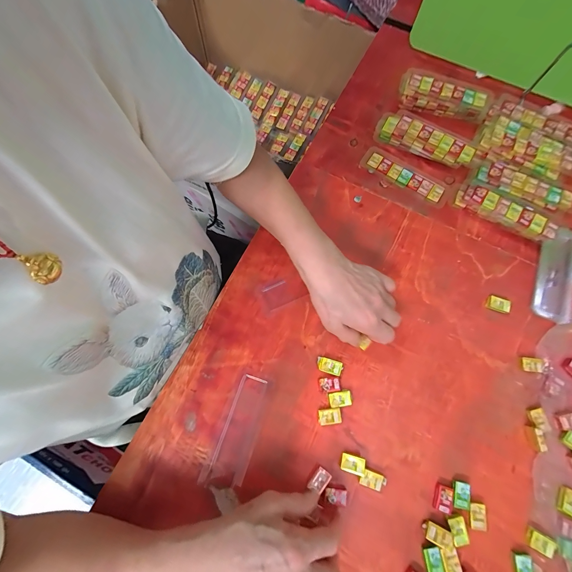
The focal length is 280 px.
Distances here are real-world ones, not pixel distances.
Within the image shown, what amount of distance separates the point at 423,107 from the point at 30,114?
52.5 cm

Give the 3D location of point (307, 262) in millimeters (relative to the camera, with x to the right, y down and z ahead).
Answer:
(23, -26, 304)

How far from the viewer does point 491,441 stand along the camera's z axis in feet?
1.087

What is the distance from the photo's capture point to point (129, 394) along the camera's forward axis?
0.275 metres

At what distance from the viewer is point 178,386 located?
0.344 metres

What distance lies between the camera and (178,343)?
0.309 metres

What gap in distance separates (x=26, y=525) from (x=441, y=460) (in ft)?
1.388

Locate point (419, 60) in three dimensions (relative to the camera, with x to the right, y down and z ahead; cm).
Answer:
(23.7, -40.0, 49.6)

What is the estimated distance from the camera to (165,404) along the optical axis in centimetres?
33.7

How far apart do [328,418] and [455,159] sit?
0.412m

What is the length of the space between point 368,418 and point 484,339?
7.32 inches

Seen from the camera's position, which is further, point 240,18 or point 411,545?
point 240,18

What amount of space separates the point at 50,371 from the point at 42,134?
0.485ft

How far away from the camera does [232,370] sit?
34.7 cm

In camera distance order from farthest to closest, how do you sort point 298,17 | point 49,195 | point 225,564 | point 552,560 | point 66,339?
point 298,17
point 552,560
point 225,564
point 66,339
point 49,195

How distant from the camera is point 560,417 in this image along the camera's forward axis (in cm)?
33.7

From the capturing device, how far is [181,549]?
0.238 meters

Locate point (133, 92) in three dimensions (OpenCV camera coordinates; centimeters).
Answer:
(-10.1, -12.9, 18.7)

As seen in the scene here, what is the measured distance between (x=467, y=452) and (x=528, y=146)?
0.435 m

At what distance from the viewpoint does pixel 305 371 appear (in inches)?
13.82

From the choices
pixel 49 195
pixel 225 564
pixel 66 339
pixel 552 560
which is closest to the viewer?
pixel 49 195

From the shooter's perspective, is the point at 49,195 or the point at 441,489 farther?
the point at 441,489

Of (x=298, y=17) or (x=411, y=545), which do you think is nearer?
(x=411, y=545)
